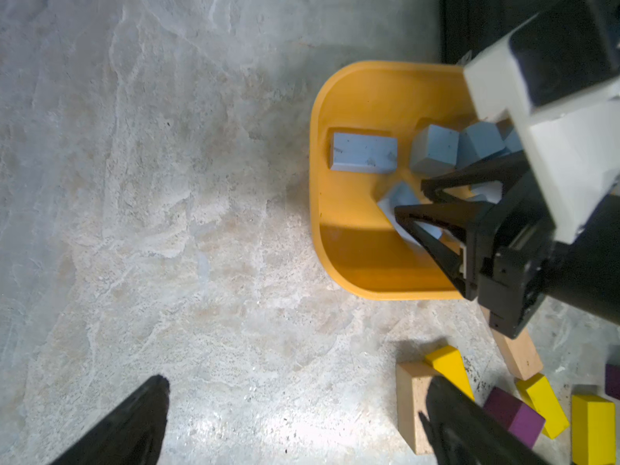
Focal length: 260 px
1. Hand frame: the blue building block near (437, 141)'s up/down offset from the tool axis (centimetres)?
up by 5.4
2. Please identify which of the yellow cube near (594, 433) and the yellow tray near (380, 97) is closest to the gripper fingertips.
yellow tray
3. Is the blue building block near (437, 141) positioned to the left or right of the gripper in this frame?
right
4. Looking down the gripper's axis, how far ahead of the tips is the blue building block near (437, 141) (centimetres)?
18.0
